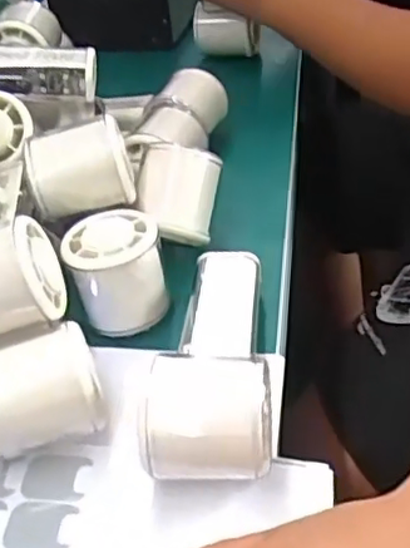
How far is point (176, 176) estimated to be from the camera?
457 mm

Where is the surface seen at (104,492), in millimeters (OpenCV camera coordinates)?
(-49, 106, 362)

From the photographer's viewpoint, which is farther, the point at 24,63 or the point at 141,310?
the point at 24,63

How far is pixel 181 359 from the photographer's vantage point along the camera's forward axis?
1.172 feet

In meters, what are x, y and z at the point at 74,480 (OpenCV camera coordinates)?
(-0.065, 0.102, 0.369)

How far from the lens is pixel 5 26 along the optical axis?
0.571 meters

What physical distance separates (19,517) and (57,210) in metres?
0.178

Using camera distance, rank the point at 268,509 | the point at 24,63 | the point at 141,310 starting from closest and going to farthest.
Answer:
the point at 268,509 → the point at 141,310 → the point at 24,63

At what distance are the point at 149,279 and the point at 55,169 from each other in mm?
86

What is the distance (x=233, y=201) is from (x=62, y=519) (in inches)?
10.09

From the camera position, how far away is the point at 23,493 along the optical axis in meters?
0.366

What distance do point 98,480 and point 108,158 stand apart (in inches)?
6.96

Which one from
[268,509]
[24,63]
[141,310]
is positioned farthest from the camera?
[24,63]

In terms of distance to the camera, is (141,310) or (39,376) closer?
(39,376)

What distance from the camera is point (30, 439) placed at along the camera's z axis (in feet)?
1.230

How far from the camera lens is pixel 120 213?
437 millimetres

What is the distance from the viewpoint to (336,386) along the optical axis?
0.664m

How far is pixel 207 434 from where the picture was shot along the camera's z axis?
13.29 inches

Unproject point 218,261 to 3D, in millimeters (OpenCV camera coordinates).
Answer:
(8, -8, 441)

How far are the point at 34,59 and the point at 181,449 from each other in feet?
0.990

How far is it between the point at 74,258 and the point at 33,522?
0.458 feet

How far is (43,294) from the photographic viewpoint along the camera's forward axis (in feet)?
1.204
